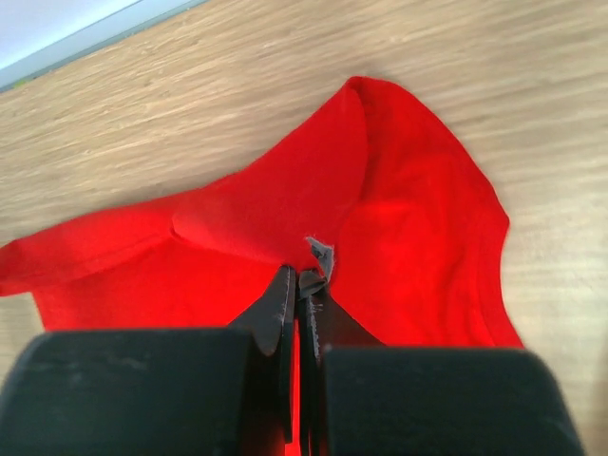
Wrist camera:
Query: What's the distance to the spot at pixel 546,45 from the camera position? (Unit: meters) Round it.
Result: I'd say 0.26 meters.
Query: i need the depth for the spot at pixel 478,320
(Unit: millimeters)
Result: Close to 304 millimeters.
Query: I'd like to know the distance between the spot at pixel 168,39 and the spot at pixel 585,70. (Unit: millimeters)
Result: Roughly 360 millimeters.
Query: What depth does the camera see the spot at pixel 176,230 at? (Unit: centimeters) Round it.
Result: 38 centimeters or so.
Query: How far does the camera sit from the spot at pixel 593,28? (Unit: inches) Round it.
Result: Somewhere near 10 inches.
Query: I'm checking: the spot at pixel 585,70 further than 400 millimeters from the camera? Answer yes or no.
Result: No.
